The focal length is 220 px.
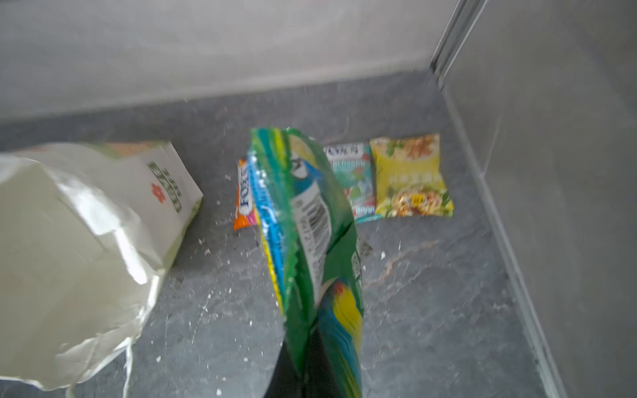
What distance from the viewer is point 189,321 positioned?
1.226ft

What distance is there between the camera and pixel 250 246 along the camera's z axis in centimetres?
40.8

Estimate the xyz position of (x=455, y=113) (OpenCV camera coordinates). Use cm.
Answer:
(32.3, -17.2, 47.8)

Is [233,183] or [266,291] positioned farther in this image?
[233,183]

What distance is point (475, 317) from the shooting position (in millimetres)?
341

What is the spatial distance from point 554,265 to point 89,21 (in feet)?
2.897

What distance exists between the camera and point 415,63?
0.527m

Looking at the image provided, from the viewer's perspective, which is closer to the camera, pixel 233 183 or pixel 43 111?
pixel 233 183

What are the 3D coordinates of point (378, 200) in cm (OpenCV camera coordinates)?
(12.8, 0.3, 39.0)

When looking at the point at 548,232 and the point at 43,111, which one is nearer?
the point at 548,232

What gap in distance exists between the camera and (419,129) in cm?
46.2

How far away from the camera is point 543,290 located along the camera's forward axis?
358mm

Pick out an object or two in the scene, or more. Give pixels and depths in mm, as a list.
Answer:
- yellow packet (410, 176): 378 mm

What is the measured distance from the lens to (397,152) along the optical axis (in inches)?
15.67

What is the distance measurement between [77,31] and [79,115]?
0.676ft

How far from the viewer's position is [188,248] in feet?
1.366

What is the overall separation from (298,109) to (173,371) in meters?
0.509

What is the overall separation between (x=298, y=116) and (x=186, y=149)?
25.5 cm
